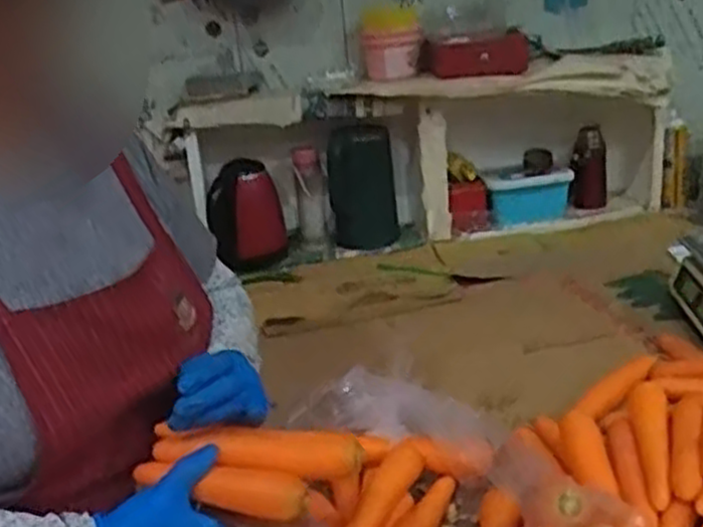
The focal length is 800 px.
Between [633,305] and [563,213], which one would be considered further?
[563,213]

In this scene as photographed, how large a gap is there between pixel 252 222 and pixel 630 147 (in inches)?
32.72

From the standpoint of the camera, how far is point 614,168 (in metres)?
1.792

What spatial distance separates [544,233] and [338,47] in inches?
23.52

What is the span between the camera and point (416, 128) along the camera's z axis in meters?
1.652

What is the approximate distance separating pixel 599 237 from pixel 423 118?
1.419 feet

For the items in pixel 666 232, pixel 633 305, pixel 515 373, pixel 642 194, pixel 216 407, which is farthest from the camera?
pixel 642 194

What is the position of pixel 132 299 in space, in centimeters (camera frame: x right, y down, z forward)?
(-20.5, 3.3, 74.1)

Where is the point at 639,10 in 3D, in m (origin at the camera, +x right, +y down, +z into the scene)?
(0.605, -0.533, 1.719)

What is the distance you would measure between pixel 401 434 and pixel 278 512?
27.7 centimetres

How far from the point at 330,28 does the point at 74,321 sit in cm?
114.9

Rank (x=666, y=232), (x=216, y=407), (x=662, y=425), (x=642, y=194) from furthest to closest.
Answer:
(x=642, y=194), (x=666, y=232), (x=662, y=425), (x=216, y=407)

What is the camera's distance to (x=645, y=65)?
5.212 feet

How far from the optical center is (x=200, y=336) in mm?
827

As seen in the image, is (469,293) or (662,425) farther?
(469,293)

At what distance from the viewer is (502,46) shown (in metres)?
1.600

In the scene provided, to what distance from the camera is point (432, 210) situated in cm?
171.6

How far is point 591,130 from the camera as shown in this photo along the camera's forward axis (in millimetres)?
1750

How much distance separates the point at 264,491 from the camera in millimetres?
644

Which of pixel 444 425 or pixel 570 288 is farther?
pixel 570 288

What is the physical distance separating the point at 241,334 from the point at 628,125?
1.184m

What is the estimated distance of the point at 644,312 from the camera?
1284 mm

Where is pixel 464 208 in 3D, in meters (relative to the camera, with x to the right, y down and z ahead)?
(0.241, -0.118, 1.731)
